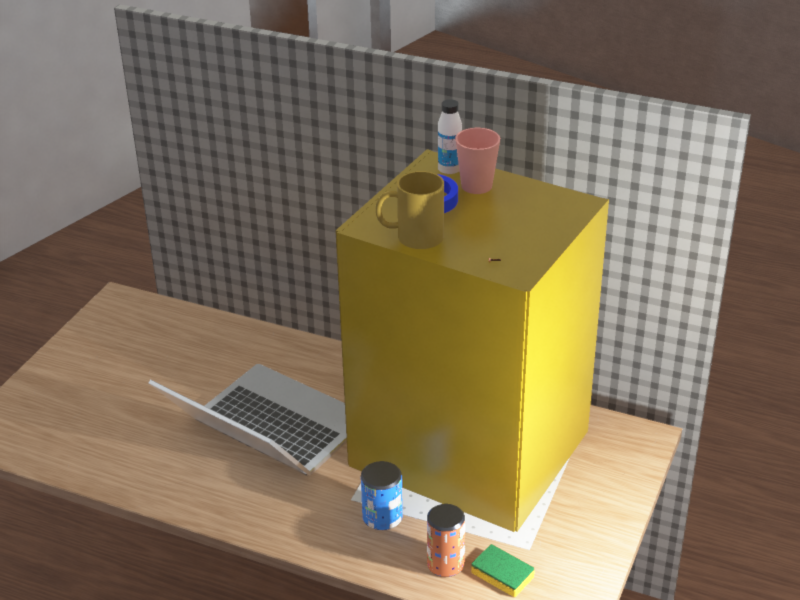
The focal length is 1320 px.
Report the depth value at the laptop @ 274,416. (Unit: feet) Return JSON.
Answer:
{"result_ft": 8.7}
Let me know whether the bottle @ 448,137 is farther from the camera than 4.9 feet. Return JSON.
Answer:
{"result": true}
How far does the spot at pixel 241,535 lie from the point of view of this shot in feet? Return JSON.
Answer:
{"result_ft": 7.9}
Please report the distance between the lens and the cup @ 477,158. (Unit: feet) Return JSON.
Answer:
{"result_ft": 7.5}
I'm trying to figure out if the spot at pixel 171,434 or the can @ 445,540 is closer to the camera. Which? Return JSON.
Answer:
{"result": "can @ 445,540"}
